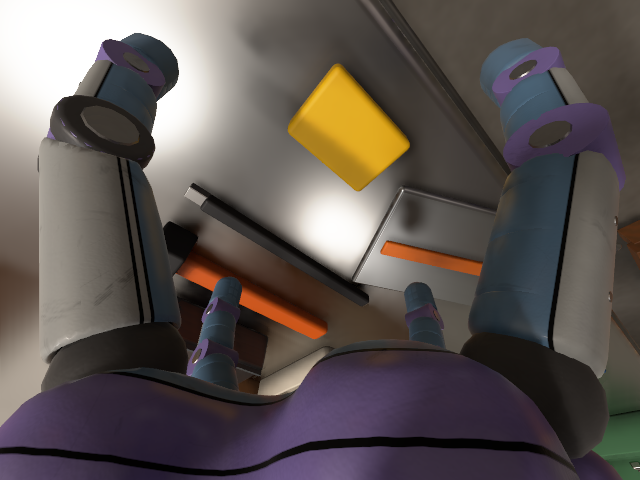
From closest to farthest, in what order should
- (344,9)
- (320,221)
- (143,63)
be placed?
(143,63), (344,9), (320,221)

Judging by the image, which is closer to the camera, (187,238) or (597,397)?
(597,397)

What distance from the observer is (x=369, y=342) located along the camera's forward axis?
4.0 centimetres

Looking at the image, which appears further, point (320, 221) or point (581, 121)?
point (320, 221)

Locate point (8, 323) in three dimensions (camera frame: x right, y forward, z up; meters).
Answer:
(-0.437, 0.373, -0.117)

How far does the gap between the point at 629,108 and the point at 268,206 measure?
4.611ft

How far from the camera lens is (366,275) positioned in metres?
0.275

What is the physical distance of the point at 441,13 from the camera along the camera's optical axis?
0.787m

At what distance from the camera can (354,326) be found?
353mm

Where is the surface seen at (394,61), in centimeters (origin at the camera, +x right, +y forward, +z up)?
(4.5, 16.1, 10.8)

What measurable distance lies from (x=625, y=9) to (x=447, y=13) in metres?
0.507

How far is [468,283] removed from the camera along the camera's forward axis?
0.278 meters

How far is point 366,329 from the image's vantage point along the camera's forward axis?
0.356 m

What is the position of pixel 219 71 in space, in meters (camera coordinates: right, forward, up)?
(-0.063, 0.167, 0.106)

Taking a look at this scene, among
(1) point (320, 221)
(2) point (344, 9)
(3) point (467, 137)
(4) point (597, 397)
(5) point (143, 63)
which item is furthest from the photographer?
(1) point (320, 221)

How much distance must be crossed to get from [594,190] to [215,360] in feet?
0.545

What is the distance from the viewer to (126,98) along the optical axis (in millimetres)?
81

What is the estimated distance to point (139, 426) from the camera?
1.49 inches

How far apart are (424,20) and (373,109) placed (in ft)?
2.969

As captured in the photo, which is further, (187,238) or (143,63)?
(187,238)

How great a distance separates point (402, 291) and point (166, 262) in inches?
10.38

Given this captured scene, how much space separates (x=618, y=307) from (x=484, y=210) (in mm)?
2311

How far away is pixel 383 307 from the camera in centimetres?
32.3
